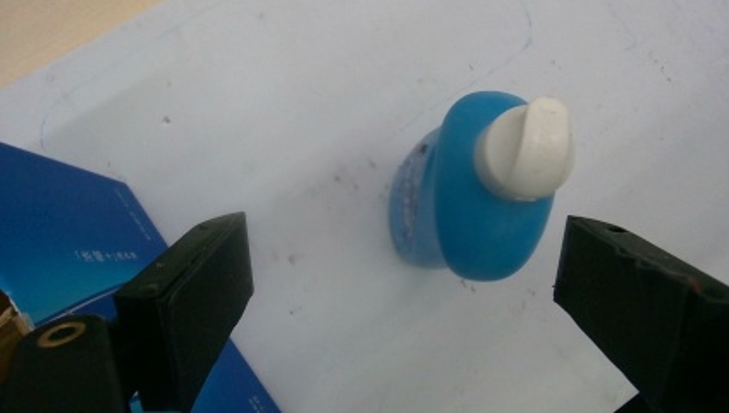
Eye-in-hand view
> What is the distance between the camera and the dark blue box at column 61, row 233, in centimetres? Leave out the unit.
18.6
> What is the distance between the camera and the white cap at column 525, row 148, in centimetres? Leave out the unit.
12.2
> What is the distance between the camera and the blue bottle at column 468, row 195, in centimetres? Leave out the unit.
14.5
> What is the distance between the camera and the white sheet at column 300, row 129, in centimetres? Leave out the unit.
31.6
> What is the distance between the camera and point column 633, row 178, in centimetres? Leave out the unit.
33.1
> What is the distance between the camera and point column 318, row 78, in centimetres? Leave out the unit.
32.1
